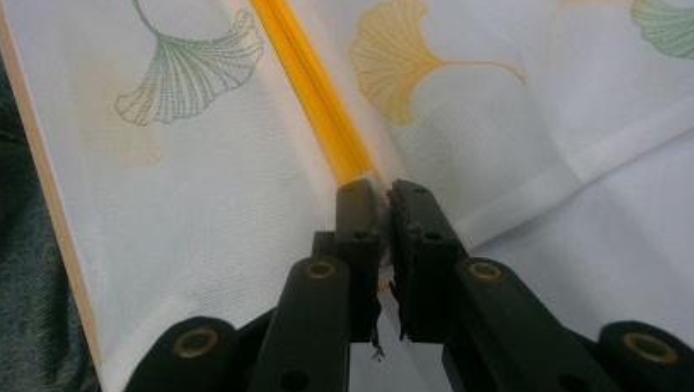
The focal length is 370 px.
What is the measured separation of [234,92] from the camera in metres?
0.140

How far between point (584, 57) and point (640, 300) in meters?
0.090

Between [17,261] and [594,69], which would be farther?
[17,261]

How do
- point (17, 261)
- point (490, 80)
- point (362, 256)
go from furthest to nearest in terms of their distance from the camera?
1. point (17, 261)
2. point (490, 80)
3. point (362, 256)

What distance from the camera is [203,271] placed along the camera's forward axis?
0.110m

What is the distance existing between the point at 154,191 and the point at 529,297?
0.383ft

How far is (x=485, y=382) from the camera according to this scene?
0.207 feet

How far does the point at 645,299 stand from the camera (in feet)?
0.429

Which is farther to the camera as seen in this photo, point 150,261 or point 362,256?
point 150,261

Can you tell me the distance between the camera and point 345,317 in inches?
2.39

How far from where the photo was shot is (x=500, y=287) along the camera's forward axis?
0.066 meters

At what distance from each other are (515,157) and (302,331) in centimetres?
9.3

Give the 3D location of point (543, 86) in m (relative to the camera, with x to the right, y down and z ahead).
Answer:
(0.072, -0.041, 0.136)

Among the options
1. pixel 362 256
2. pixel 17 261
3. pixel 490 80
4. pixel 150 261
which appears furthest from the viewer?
pixel 17 261

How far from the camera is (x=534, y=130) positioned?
12.6 centimetres

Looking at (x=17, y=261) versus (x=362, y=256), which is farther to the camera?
(x=17, y=261)

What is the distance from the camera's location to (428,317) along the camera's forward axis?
0.256ft

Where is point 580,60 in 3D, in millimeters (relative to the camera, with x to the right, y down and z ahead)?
(87, -50, 137)

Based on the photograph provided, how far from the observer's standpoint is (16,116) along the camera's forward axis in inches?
9.56

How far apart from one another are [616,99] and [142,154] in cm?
16.8

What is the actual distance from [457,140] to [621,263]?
78 millimetres

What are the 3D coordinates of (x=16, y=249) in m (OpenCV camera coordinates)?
(-0.197, 0.032, 0.218)

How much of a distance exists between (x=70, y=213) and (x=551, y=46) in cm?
18.8
